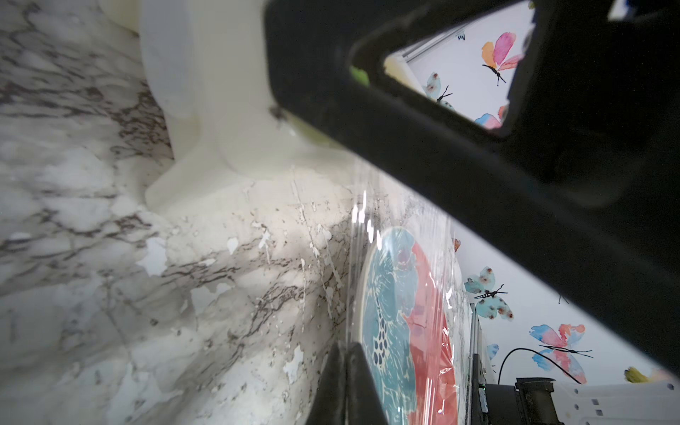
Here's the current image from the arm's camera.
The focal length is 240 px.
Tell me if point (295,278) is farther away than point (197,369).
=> Yep.
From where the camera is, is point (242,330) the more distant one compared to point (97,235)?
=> Yep.
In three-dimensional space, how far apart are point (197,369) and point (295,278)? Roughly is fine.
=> About 62 millimeters.
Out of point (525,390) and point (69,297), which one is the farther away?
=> Point (525,390).
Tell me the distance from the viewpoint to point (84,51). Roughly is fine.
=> About 84 millimeters.
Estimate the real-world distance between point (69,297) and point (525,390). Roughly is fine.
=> About 598 millimeters.
